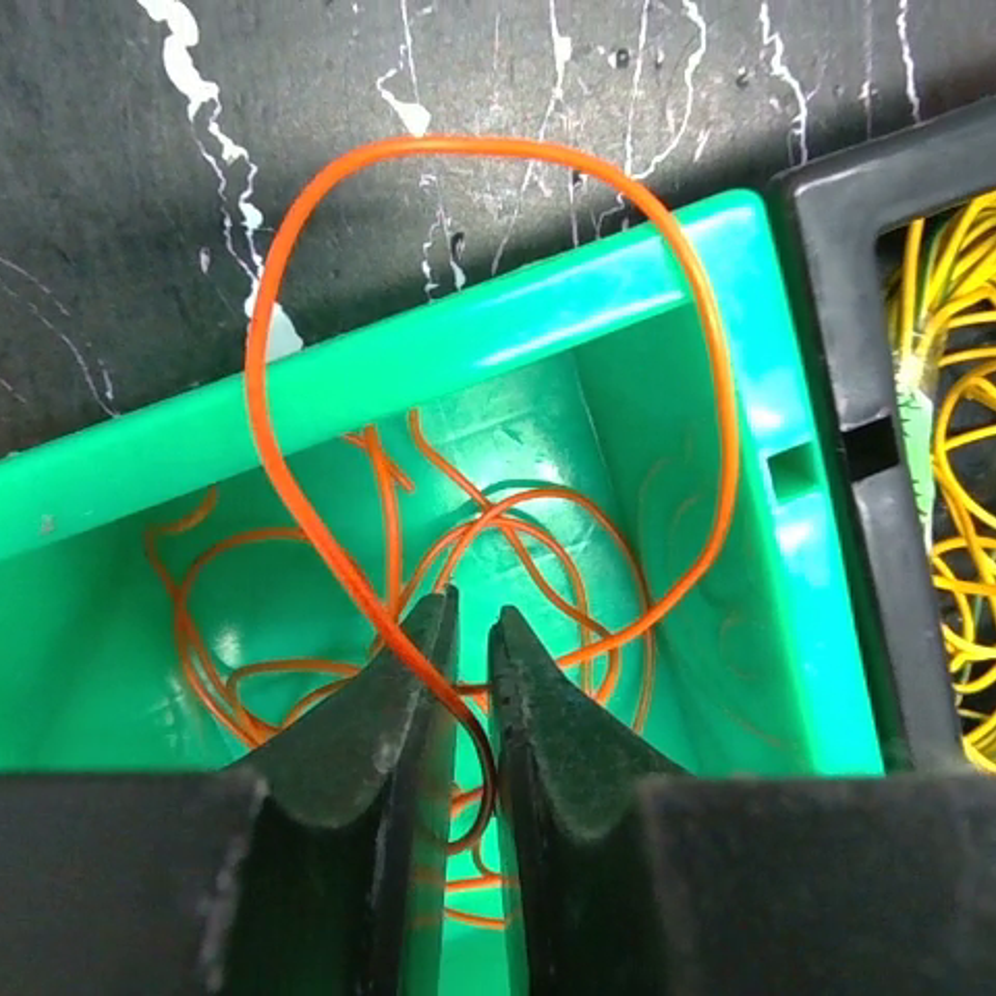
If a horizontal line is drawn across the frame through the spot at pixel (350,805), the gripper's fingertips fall above it.
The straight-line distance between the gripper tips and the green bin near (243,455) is 0.059 meters.
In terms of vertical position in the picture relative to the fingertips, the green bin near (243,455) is further up.
